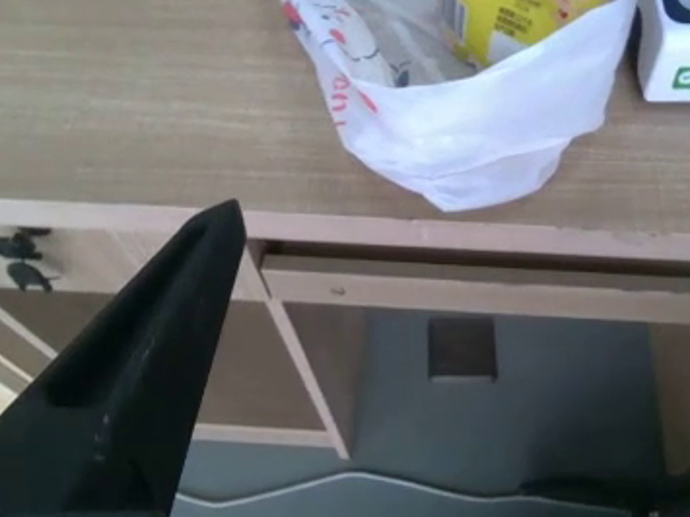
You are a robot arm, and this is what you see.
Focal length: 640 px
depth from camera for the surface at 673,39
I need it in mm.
363

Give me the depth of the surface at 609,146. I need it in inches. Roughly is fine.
15

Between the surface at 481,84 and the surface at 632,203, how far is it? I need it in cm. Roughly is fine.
14

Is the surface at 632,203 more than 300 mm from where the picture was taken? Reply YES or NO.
YES

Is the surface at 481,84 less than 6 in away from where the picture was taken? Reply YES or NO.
NO

